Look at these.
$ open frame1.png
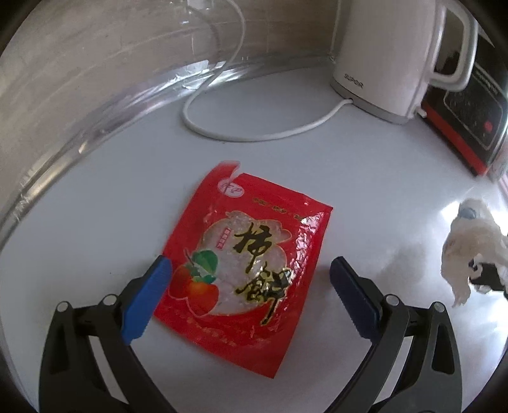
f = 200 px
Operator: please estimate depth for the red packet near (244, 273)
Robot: 4 in
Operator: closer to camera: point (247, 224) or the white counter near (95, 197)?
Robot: Point (247, 224)
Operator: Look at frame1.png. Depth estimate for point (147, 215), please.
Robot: 5 in
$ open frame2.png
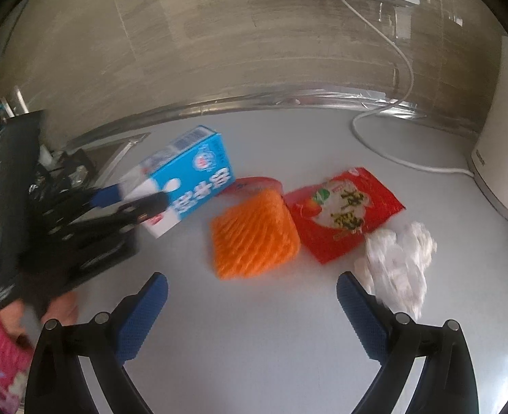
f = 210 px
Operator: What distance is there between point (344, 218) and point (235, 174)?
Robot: 5 in
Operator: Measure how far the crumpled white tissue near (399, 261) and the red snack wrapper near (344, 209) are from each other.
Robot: 3 in
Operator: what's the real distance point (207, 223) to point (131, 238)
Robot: 4 in
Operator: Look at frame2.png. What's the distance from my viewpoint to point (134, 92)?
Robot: 15 in
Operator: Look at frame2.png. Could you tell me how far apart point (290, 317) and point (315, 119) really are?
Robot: 11 in
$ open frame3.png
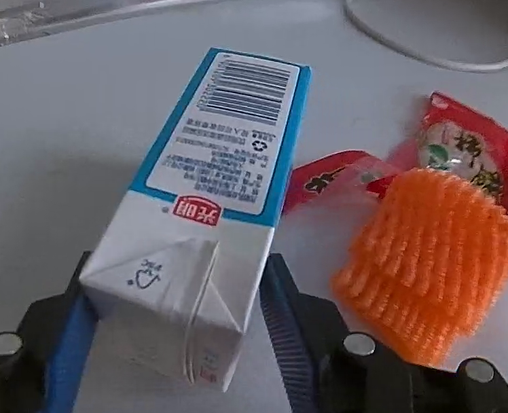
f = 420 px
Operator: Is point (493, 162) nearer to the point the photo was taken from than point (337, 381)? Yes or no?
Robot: No
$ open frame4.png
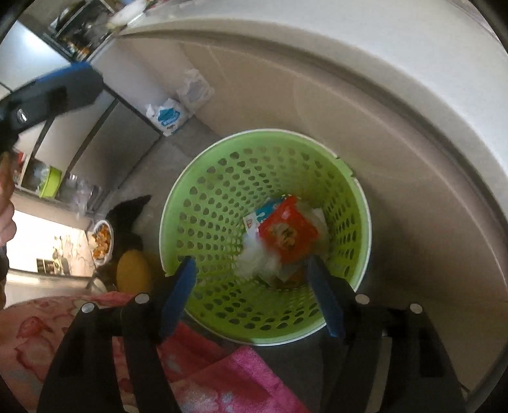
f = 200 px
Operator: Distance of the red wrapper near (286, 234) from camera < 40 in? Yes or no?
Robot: Yes
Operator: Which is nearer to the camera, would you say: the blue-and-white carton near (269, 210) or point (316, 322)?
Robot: Point (316, 322)
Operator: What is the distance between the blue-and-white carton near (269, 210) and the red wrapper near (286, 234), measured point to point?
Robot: 3 in
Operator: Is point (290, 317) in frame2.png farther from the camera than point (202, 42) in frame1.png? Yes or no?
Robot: No
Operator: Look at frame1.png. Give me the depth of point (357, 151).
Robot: 7 in
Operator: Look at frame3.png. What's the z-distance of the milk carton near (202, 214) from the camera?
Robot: 4 in
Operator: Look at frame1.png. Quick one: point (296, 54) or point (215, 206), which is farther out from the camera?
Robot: Point (296, 54)
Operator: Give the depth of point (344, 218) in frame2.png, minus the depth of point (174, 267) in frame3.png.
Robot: 3 in
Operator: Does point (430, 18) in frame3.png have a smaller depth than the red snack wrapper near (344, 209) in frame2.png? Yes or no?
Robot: No
